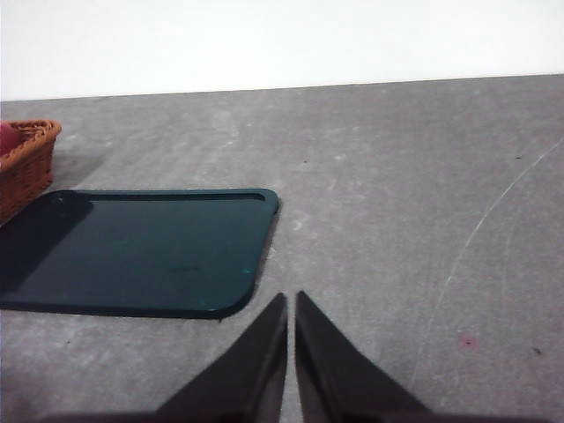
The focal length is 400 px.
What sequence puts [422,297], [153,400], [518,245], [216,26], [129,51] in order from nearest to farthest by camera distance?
[153,400], [422,297], [518,245], [216,26], [129,51]

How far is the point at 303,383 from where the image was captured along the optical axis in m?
0.101

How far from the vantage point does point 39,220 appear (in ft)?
1.316

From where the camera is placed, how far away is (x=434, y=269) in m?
0.295

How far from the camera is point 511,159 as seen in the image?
417mm

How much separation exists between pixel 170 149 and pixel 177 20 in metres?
0.275

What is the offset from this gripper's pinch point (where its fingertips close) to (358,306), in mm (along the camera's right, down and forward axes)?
(46, 36, 149)

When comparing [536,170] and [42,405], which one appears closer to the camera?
[42,405]

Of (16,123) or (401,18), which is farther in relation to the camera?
(401,18)

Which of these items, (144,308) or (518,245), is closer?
(144,308)

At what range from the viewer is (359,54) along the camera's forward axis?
651mm

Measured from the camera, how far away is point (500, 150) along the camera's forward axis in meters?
0.438

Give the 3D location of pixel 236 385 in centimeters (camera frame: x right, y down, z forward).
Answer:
(-1.0, 3.3, 7.4)

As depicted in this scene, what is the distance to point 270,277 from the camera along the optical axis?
1.001 ft

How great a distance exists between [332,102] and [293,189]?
260mm

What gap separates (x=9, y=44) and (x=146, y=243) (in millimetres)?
652

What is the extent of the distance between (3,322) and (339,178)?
0.317 metres

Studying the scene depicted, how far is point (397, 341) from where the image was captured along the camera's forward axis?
24.6 centimetres

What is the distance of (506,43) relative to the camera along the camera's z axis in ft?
1.998

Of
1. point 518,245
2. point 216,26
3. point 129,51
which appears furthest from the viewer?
point 129,51

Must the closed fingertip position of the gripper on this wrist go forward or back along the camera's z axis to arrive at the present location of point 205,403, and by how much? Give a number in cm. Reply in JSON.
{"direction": "back", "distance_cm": 5.4}

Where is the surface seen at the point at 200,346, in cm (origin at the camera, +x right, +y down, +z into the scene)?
(-5.7, 8.8, 25.8)

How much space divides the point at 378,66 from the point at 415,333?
51.9cm

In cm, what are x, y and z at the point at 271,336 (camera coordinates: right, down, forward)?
(-0.4, 2.9, 9.3)

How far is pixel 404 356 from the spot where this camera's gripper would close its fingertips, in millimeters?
144

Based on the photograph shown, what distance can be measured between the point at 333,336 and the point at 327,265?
0.218 m

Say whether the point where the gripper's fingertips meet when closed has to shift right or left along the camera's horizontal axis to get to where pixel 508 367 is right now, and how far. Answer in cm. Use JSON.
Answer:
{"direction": "right", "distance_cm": 12.3}
